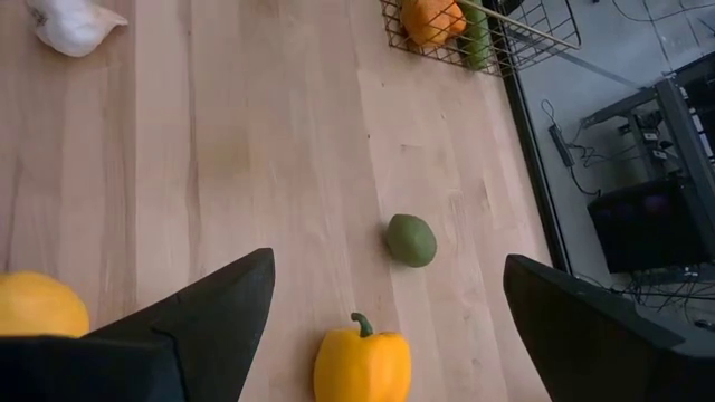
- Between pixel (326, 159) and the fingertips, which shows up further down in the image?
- The fingertips
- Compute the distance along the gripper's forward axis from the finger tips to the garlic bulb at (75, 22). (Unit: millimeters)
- 198 mm
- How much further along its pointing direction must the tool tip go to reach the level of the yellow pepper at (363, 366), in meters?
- 0.117 m
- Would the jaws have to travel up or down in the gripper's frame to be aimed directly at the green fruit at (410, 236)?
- Down
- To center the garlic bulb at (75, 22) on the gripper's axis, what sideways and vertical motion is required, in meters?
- Left 0.221 m, up 0.087 m
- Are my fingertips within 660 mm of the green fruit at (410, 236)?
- Yes
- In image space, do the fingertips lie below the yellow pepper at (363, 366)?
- No
